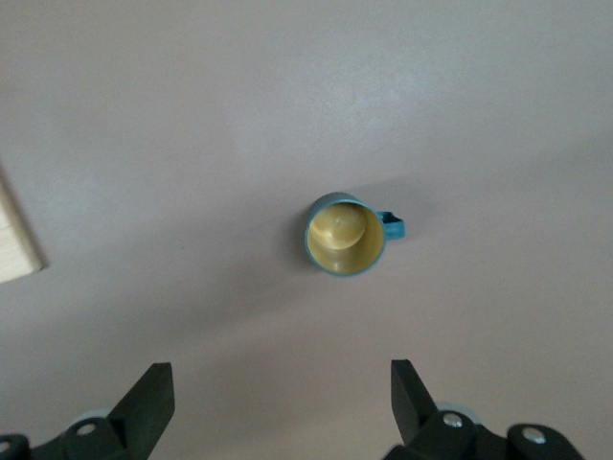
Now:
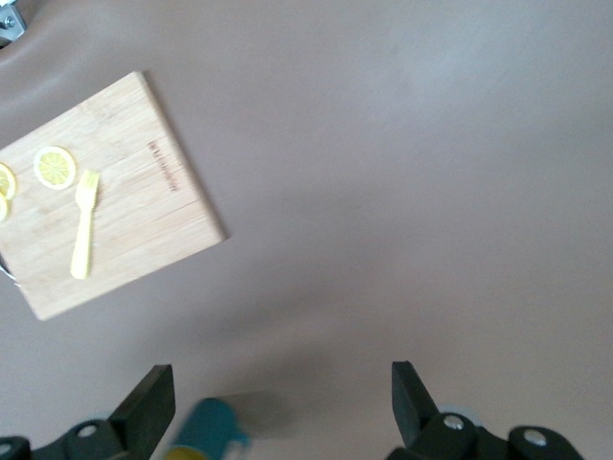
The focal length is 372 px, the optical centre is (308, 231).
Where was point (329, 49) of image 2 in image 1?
[155, 98]
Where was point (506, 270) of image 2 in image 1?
[314, 321]
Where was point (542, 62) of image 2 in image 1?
[346, 141]
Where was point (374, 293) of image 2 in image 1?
[192, 334]
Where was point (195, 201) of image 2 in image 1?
[8, 228]
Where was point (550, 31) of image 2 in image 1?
[352, 115]
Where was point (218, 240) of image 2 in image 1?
[32, 269]
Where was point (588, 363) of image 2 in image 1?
[383, 408]
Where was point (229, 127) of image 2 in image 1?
[52, 158]
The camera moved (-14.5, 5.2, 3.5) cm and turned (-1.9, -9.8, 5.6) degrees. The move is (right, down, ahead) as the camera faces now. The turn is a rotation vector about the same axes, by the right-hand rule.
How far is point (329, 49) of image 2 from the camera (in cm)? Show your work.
Match in image 1: (155, 98)
Lens distortion: small
Corrected for the turn = (155, 98) rotated by (1.9, 9.8, -5.6) degrees = (212, 104)
Shift in x = 212 - 329 = -117 px
Pixels from centre = 212 - 308 = -96 px
Depth = (focal length · move right - pixels from centre · move ahead) / shift = (372 · (-14.5) - (-96) · 3.5) / (-117) = (-5394 - (-336)) / (-117) = -5058 / (-117) = 43.2 cm
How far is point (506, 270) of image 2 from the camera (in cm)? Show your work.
Match in image 1: (314, 321)
Lens distortion: small
Corrected for the turn = (314, 321) rotated by (1.9, 9.8, -5.6) degrees = (386, 305)
Shift in x = 386 - 506 = -120 px
Pixels from centre = 386 - 308 = 78 px
Depth = (focal length · move right - pixels from centre · move ahead) / shift = (372 · (-14.5) - 78 · 3.5) / (-120) = (-5394 - 273) / (-120) = -5667 / (-120) = 47.2 cm
